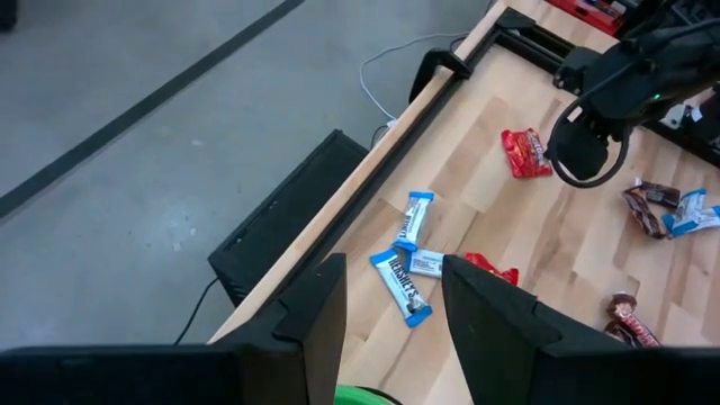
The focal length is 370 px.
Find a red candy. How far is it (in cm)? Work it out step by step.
Pixel: (521, 142)
Opposite edges: (519, 132), (533, 176)
Apparent size = √((533 - 519)² + (176 - 132)²) = 46 px
Real size ≈ 7.2 cm
Distance from the camera = focal length · real size / apparent size = 370 · 7.2 / 46 = 57.9 cm
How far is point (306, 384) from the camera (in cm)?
5.9
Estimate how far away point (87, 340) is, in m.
1.109
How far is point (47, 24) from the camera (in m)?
1.619
